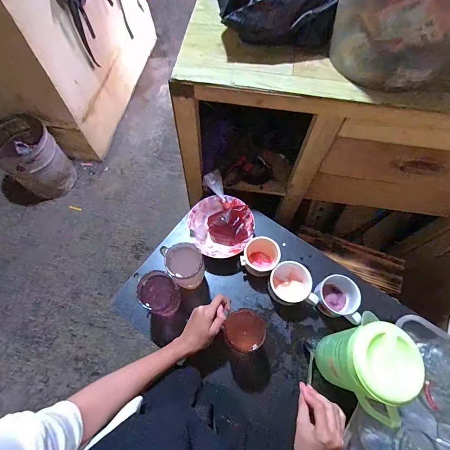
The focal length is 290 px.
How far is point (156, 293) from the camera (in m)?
0.56
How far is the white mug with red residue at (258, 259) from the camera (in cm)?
65.3
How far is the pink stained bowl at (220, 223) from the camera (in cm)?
68.8
